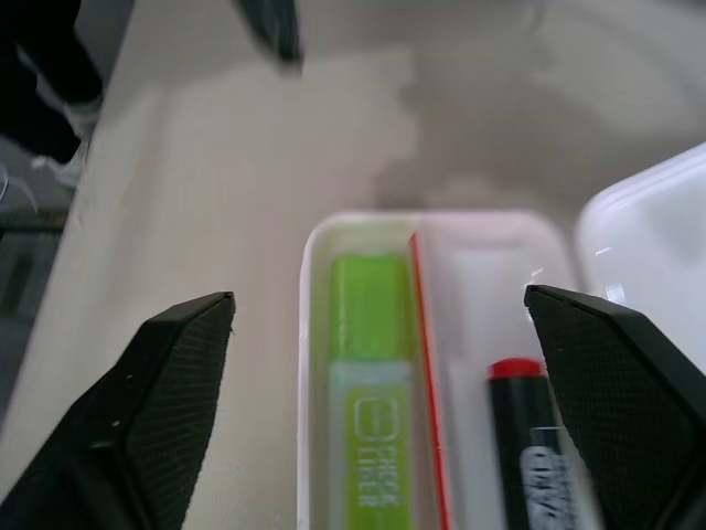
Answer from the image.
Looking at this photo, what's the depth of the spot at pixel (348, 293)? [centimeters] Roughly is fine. 14 centimeters.
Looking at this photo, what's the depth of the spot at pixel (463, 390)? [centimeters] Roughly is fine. 15 centimeters.
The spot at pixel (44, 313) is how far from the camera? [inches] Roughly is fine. 6 inches.
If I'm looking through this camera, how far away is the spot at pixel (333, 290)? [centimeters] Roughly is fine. 15 centimeters.
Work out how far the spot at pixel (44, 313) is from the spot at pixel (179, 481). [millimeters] 121 millimeters.
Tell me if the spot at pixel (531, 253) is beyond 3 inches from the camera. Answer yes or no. Yes.
